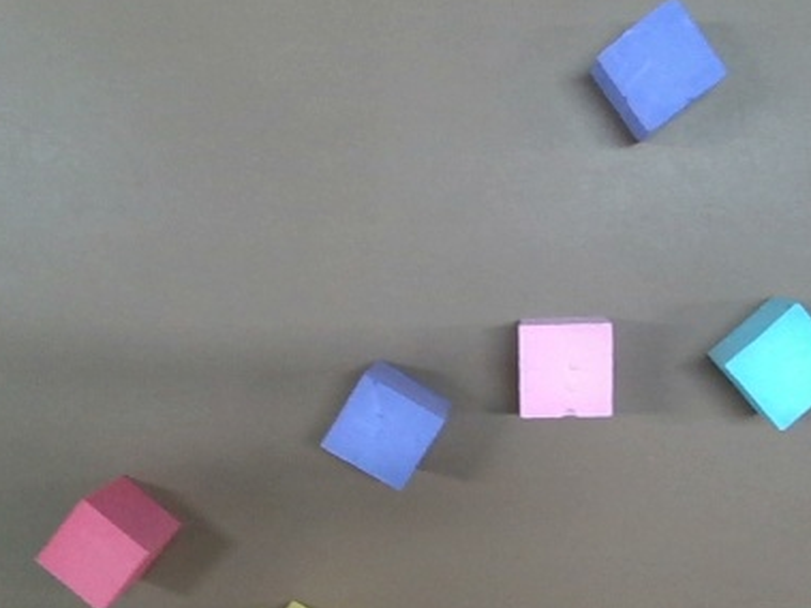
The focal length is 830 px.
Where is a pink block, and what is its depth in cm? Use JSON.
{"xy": [116, 529], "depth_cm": 56.3}
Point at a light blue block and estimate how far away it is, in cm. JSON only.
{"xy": [782, 362], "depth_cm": 52.7}
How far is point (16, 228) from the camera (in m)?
0.601
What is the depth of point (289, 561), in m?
0.628
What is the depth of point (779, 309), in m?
0.544
